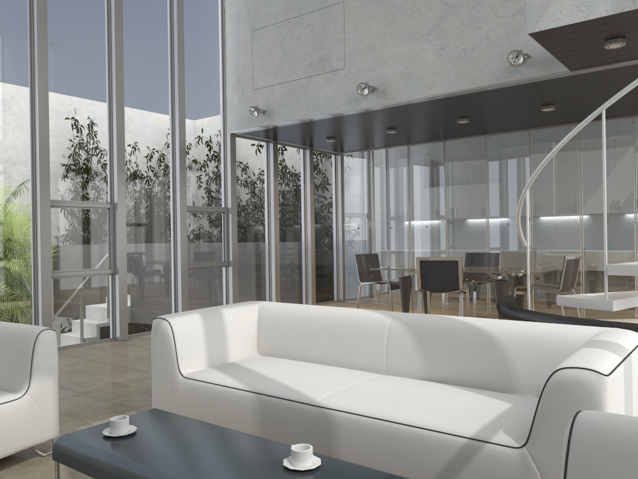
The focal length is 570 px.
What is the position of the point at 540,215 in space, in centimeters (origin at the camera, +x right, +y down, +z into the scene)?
(317, -34, 814)

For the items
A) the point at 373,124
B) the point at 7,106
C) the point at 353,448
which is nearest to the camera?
the point at 353,448

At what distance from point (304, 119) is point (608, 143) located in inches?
161

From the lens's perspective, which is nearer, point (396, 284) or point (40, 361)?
point (40, 361)

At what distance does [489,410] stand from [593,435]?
1.14 metres

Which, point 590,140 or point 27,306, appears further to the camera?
point 590,140

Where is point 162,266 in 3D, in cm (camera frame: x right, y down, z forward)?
(-201, 34, 725)

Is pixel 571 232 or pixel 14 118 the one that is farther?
pixel 571 232

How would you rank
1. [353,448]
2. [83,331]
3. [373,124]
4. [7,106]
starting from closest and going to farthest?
[353,448], [7,106], [83,331], [373,124]

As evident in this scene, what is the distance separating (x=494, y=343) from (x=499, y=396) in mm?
289

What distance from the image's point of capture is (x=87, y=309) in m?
6.41

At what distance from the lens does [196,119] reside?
25.3 feet

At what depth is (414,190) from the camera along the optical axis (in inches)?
370

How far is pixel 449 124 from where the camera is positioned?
25.4 ft

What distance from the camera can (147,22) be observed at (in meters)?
7.10

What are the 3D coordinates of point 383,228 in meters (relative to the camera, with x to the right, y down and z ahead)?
(1.10, -0.18, 9.73)

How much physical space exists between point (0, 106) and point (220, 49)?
330 centimetres

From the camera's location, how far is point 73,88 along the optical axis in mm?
6309

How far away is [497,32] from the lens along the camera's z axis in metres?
5.72

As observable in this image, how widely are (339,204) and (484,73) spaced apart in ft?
15.7

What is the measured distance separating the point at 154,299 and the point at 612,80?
18.8 feet

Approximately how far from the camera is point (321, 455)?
2041 millimetres

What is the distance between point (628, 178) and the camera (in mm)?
7448
